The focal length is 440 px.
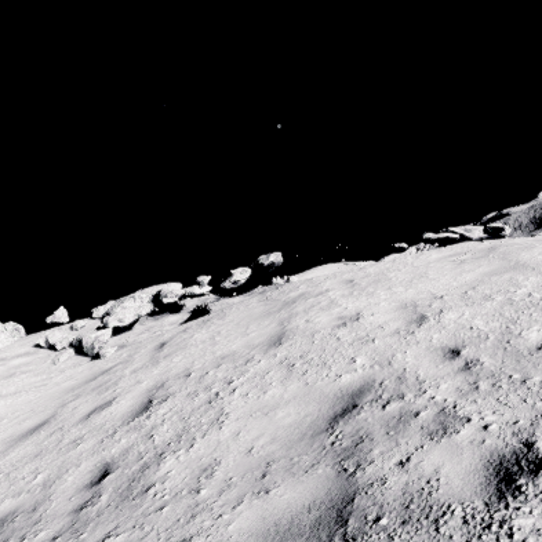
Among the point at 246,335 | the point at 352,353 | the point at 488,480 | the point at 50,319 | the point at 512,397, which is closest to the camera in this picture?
the point at 488,480

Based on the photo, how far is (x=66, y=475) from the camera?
5273 millimetres

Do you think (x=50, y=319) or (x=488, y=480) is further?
(x=50, y=319)

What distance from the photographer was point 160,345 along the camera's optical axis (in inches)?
365

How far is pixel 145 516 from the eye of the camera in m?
3.97

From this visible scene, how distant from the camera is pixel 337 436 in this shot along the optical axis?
164 inches

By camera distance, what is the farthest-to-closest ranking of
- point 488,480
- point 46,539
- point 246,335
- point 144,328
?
point 144,328, point 246,335, point 46,539, point 488,480

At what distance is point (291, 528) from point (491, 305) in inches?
170

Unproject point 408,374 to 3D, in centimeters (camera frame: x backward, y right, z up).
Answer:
(-490, 150, -112)

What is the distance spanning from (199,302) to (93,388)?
5.94 meters

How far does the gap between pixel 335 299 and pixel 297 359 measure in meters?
2.31

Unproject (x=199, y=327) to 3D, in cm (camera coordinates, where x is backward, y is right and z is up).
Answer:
(-951, -154, -121)

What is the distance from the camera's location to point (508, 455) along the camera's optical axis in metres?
2.98

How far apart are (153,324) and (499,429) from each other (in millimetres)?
10481

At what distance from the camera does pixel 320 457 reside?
3885mm

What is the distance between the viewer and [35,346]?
12.1m

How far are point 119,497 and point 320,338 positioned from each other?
3292 millimetres

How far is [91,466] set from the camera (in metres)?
5.26

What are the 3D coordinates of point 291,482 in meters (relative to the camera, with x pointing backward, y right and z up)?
(-3.65, 0.16, -1.69)

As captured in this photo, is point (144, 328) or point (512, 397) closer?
point (512, 397)

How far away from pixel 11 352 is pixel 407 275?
10366 mm

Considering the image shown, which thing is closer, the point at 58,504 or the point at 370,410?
the point at 370,410

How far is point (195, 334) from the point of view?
9.10m
